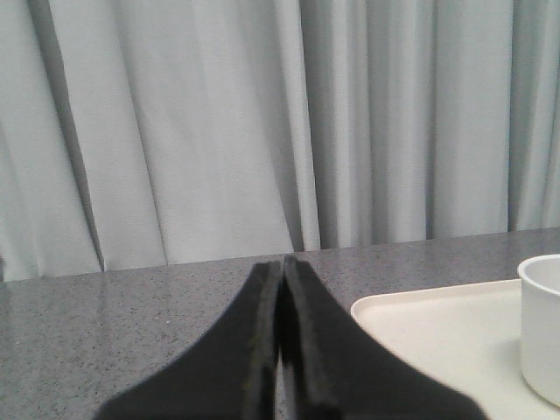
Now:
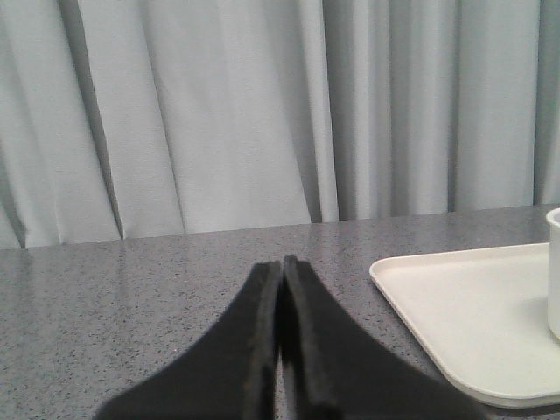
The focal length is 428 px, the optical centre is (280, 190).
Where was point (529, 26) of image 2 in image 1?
[502, 61]
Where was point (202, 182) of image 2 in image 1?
[184, 212]
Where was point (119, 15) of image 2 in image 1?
[101, 49]
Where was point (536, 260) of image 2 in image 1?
[510, 297]
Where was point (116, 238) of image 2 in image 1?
[97, 270]
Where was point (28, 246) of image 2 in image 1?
[6, 280]
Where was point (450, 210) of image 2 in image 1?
[428, 237]
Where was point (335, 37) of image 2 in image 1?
[316, 69]
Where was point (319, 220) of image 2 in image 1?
[301, 250]
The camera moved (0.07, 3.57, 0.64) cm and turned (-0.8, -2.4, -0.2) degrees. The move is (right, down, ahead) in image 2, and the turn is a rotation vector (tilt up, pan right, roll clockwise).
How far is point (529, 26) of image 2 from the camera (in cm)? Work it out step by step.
Same point in image 1: (502, 61)
Lens distortion: small
Corrected for the turn = (502, 61) rotated by (0.8, 2.4, 0.2) degrees = (527, 52)
Parallax in y = 52 - 26 = 26 px
Pixels from centre = 52 - 190 = -138 px
Depth = (focal length * move down - pixels from centre * move ahead) / parallax = (428 * 3.57 - (-138) * 0.64) / 26 = (1527.96 - (-88.32)) / 26 = 1616.28 / 26 = 62.2 cm
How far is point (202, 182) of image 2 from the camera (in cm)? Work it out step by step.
Same point in image 1: (184, 212)
Lens distortion: small
Corrected for the turn = (184, 212) rotated by (0.8, 2.4, 0.2) degrees = (203, 206)
Parallax in y = 206 - 182 = 24 px
Pixels from centre = 206 - 190 = 16 px
Depth = (focal length * move down - pixels from centre * move ahead) / parallax = (428 * 3.57 - 16 * 0.64) / 24 = (1527.96 - 10.24) / 24 = 1517.72 / 24 = 63.2 cm
